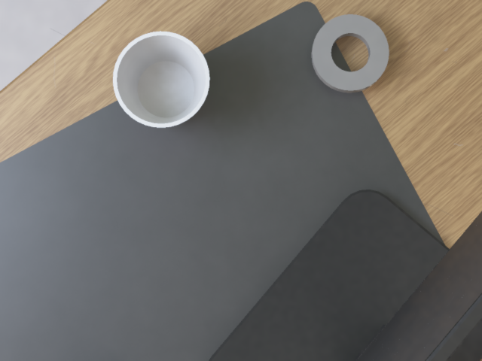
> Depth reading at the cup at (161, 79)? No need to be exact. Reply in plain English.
1.5 m or so.
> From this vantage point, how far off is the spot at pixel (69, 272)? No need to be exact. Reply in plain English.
I'd estimate 1.5 m.
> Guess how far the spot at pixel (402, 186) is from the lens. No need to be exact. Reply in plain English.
Looks like 1.5 m.
